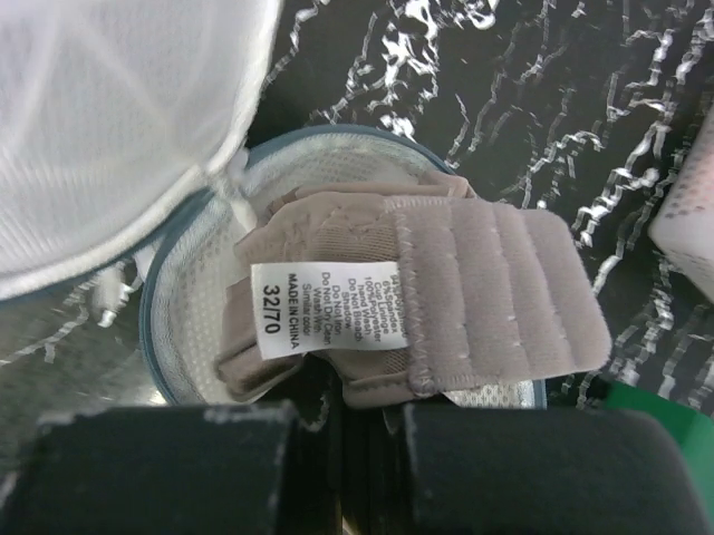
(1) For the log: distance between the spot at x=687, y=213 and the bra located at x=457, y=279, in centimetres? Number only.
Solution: 37.7
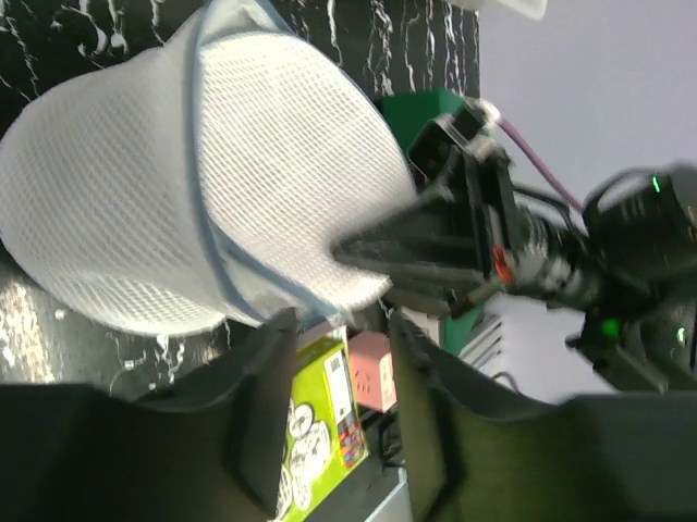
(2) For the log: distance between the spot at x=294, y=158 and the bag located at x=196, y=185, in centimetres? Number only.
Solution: 7.8
